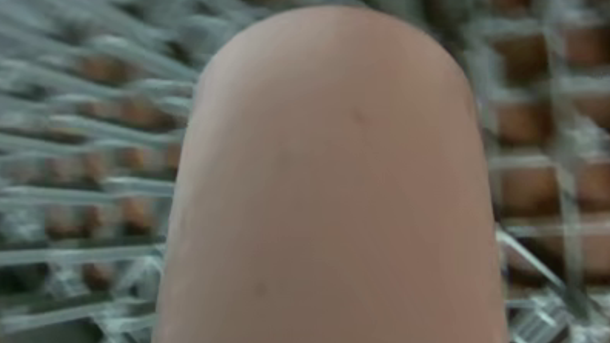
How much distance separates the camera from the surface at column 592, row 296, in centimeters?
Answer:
23.8
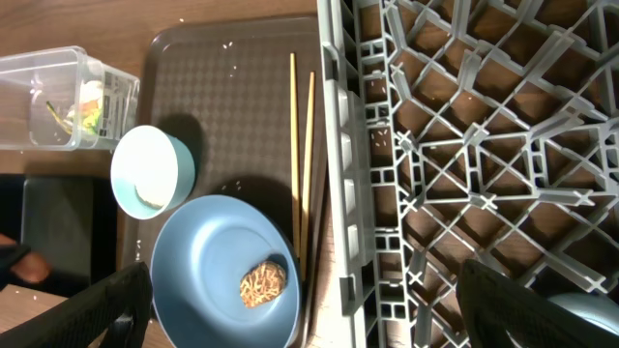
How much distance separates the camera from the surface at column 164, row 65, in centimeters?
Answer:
45.7
